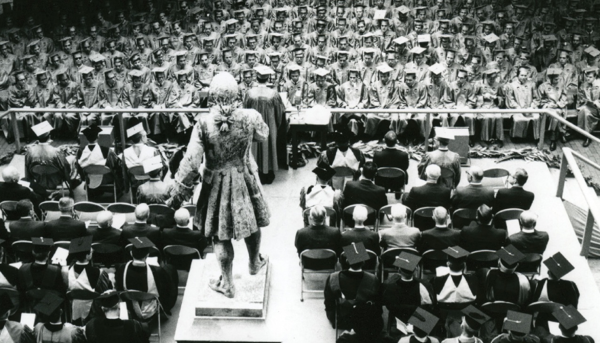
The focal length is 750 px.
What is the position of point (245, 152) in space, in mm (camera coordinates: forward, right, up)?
(5274, -385, 135)

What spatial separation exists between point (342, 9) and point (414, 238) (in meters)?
8.41

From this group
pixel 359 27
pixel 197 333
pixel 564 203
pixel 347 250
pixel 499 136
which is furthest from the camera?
pixel 359 27

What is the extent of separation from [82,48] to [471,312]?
10532 millimetres

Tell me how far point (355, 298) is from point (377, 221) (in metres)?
1.90

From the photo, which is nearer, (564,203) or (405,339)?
(405,339)

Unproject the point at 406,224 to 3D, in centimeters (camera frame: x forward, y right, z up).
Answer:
(853, 122, -60)

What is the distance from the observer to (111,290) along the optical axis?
691cm

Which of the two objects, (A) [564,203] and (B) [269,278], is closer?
(B) [269,278]

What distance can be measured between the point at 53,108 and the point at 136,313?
14.9ft

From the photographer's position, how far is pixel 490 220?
24.8 ft

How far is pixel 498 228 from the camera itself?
317 inches

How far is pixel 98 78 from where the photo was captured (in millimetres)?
13182

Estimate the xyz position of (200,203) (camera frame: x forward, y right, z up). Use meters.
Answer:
(5.42, -0.72, -0.23)

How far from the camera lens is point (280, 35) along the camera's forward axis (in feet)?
46.5

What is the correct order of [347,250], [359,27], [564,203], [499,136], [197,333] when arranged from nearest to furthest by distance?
1. [197,333]
2. [347,250]
3. [564,203]
4. [499,136]
5. [359,27]

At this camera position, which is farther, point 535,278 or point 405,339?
point 535,278

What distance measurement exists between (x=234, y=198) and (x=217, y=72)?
28.1ft

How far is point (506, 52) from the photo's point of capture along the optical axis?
1372 centimetres

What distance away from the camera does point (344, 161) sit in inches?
376

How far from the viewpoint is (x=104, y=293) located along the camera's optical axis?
6.76m

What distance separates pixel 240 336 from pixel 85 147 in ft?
17.3

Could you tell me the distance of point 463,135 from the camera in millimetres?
10411
